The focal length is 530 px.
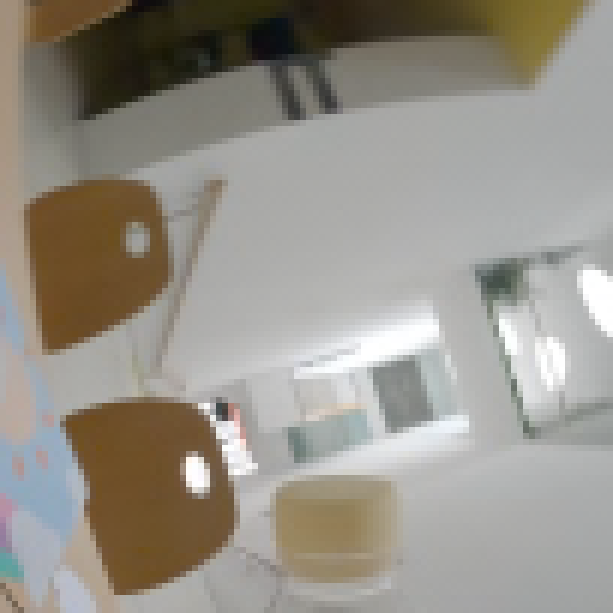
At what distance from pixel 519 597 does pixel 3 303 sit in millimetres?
2915

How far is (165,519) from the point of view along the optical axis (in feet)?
2.91

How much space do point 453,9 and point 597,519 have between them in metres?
4.11

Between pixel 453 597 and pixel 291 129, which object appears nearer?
pixel 453 597

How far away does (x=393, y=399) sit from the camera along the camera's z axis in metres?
6.46

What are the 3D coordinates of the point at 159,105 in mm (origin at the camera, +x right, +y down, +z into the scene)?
(-1019, -1468, 3405)

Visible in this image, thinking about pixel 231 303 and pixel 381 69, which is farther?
pixel 231 303

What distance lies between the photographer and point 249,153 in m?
3.44

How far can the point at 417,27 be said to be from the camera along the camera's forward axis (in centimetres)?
438.8

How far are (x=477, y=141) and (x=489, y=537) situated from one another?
3.00 meters

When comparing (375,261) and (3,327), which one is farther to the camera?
(375,261)

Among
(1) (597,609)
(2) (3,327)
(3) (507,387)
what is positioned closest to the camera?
(2) (3,327)

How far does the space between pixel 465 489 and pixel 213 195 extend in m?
3.57

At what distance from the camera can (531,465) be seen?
189.87 inches

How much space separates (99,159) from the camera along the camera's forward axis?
3356 millimetres

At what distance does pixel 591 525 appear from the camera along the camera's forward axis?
294.5cm

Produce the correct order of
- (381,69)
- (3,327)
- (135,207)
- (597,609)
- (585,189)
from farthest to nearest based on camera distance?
(585,189), (381,69), (597,609), (135,207), (3,327)

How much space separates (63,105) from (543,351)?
239.44 inches

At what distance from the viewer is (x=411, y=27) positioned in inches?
176.91

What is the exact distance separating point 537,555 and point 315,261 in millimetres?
3229

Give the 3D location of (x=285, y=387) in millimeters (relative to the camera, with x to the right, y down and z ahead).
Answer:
(-260, 980, 6397)

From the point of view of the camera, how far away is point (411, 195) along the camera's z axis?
14.236 ft

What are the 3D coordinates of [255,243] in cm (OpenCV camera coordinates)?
(-43.2, -55.2, 446.8)
